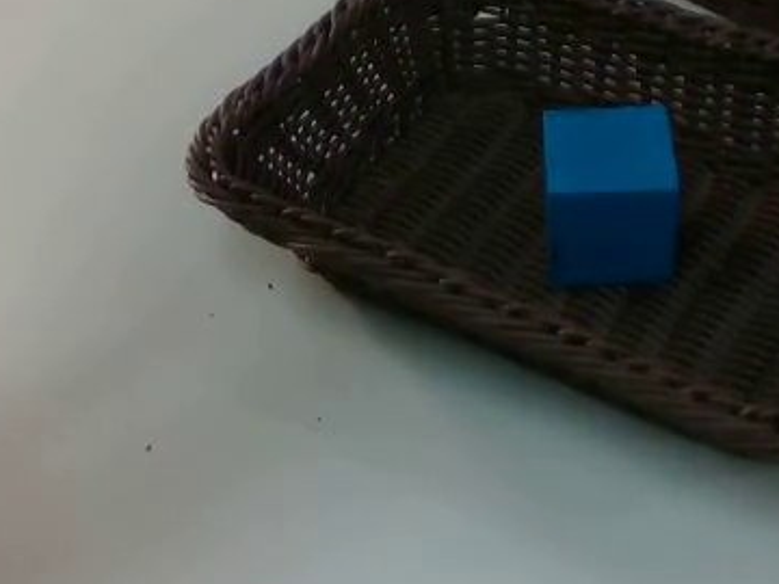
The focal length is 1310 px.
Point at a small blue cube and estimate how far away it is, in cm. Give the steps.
Location: (613, 213)
Edge pixels: (608, 109), (617, 284)
Apparent size = sqrt((617 - 608)^2 + (284 - 109)^2) = 175 px
Real size: about 6.9 cm
Depth = focal length * real size / apparent size = 1310 * 6.9 / 175 = 51.7 cm
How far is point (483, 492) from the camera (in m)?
0.479
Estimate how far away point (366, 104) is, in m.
0.590
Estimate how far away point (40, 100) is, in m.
0.653
